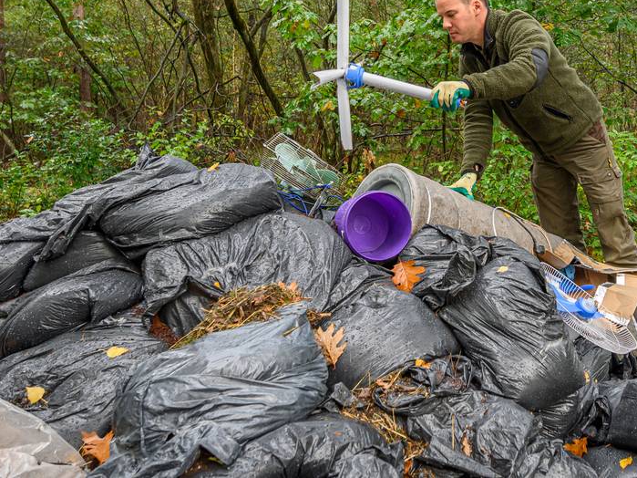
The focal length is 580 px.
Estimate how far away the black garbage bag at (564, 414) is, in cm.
208.2
